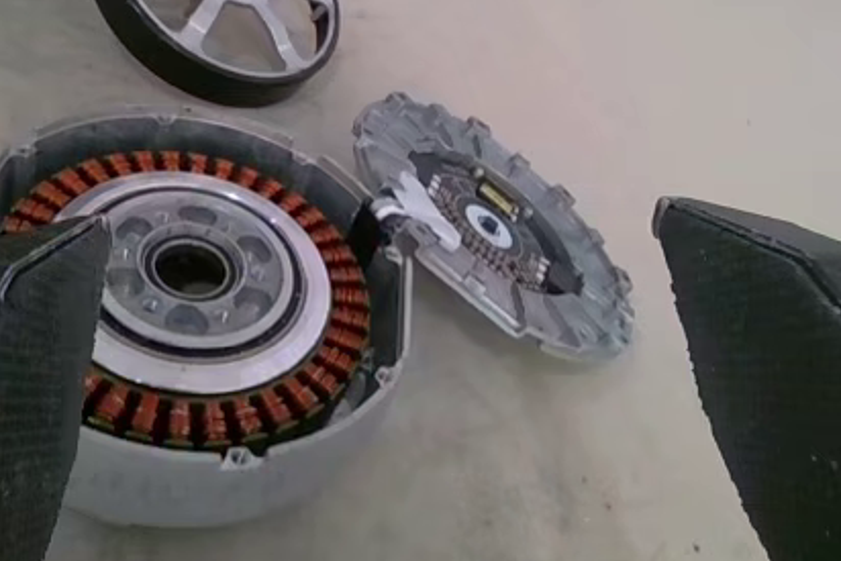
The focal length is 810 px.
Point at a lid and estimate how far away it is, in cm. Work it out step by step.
Position in the image: (497, 249)
Edge pixels: (359, 113), (629, 344)
Span in the image = √((629 − 359)² + (344 − 113)²) = 355 px
True span ≈ 7.6 cm
Distance from the camera = focal length × true span ÷ span in the image = 810 × 7.6 ÷ 355 = 17.3 cm
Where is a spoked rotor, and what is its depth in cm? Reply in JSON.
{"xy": [221, 1], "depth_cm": 20.3}
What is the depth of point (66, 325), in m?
0.085
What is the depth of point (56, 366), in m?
0.082
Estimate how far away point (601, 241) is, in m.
0.198
